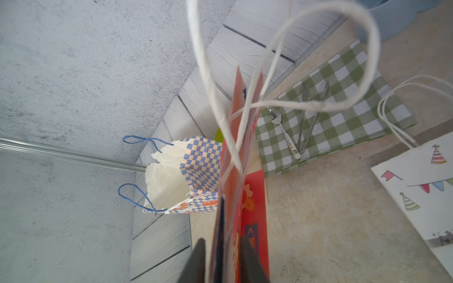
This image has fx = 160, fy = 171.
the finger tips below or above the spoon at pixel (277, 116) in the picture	below
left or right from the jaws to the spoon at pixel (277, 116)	right
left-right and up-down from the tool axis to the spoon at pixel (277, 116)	16.1 cm to the right and 4.2 cm down
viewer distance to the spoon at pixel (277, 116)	48.6 cm
